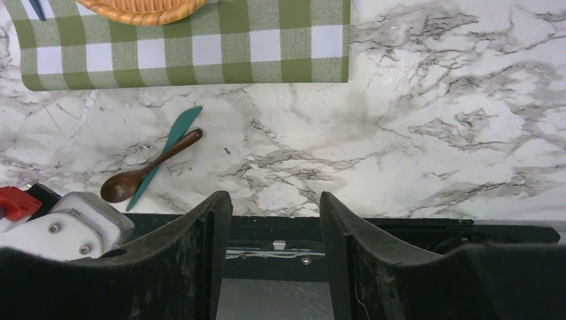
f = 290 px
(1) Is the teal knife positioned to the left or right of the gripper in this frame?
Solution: left
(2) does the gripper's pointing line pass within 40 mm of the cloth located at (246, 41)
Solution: yep
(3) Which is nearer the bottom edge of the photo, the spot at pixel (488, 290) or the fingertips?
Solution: the spot at pixel (488, 290)
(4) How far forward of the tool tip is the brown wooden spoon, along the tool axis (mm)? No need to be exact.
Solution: 114
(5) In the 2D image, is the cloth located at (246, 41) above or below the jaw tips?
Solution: above
